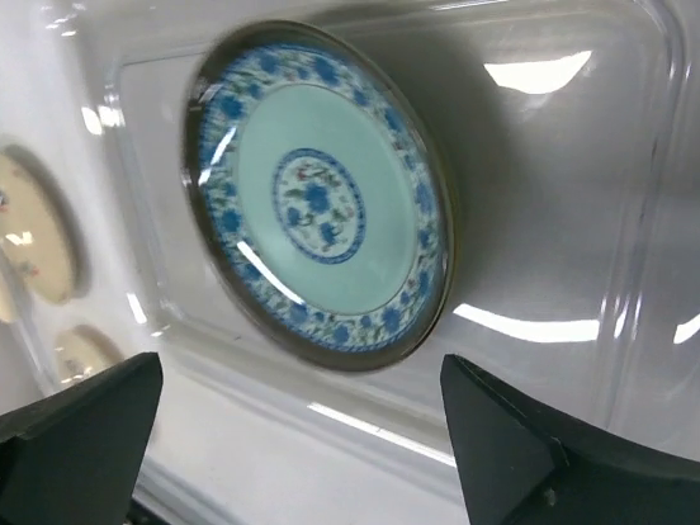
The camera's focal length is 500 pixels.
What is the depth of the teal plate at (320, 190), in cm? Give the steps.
Physical size ~ 15.3 cm
Edges: (237, 31), (400, 358)
Size in the image = sqrt((400 - 237)**2 + (358 - 31)**2) = 365 px
Distance from the camera = focal length * physical size / size in the image = 500 * 15.3 / 365 = 21.0 cm
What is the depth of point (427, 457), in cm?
28.0
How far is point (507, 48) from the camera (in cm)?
17.0
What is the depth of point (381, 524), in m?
0.337
